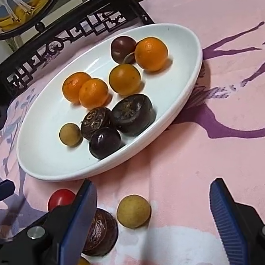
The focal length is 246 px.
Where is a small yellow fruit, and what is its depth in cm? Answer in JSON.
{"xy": [134, 210], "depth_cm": 16.7}
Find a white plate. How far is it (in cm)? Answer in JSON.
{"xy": [182, 101], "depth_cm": 19.8}
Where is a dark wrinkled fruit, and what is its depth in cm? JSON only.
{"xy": [102, 232], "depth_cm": 16.7}
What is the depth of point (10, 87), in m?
0.488
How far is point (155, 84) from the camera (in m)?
0.277
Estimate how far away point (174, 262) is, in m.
0.145
